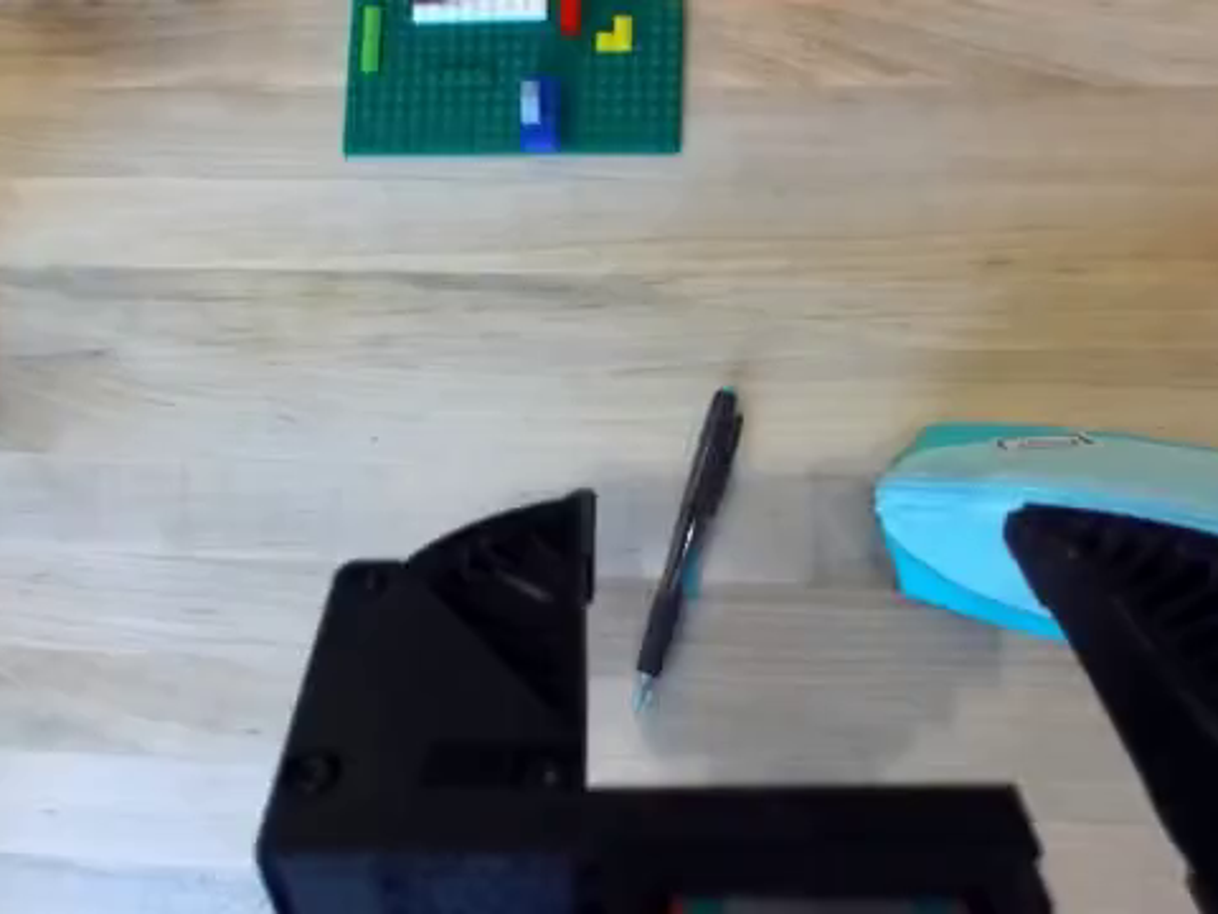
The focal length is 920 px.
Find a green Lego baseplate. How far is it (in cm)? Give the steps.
Position in the image: (513, 74)
Opposite edges: (346, 78), (683, 78)
Apparent size = 683 - 346 = 337 px
Physical size ≈ 16.2 cm
Distance = focal length × physical size / apparent size = 920 × 16.2 / 337 = 44.2 cm
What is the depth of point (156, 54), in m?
0.463
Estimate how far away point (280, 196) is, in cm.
44.5
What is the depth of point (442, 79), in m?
0.441
